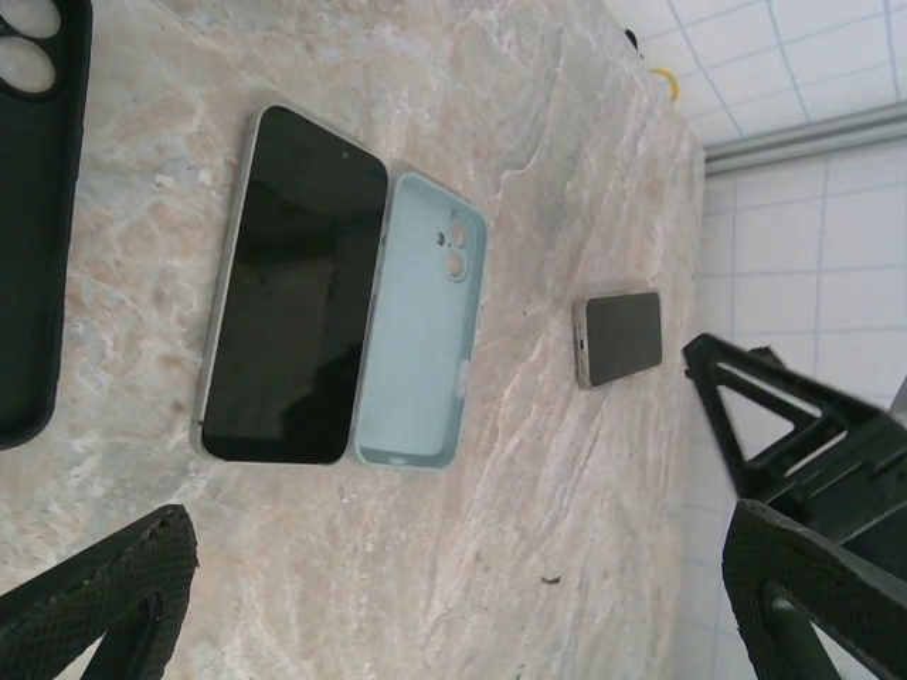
(1) Would a 20 centimetres advance of the TCP along its approach vector fall short of the phone at column 281, row 361? Reply YES or NO.
Solution: NO
(2) How would the gripper need to translate, in its own coordinates, for its tips to touch the black case at column 38, row 123, in cm?
Solution: 13.1 centimetres to the left, 5.5 centimetres up, 11.3 centimetres forward
(3) Looking at the gripper, is the phone at column 281, row 361 off to its left or its right?
Solution: left
(4) How far apart sideways are the gripper tips and the pale blue case at column 423, row 322, and in what direction, in cm?
Solution: 1.8 centimetres to the left
(5) Suppose you drive the end effector forward by 10 centimetres. Would you still come up short of the pale blue case at column 423, row 322? Reply YES or NO.
Solution: YES
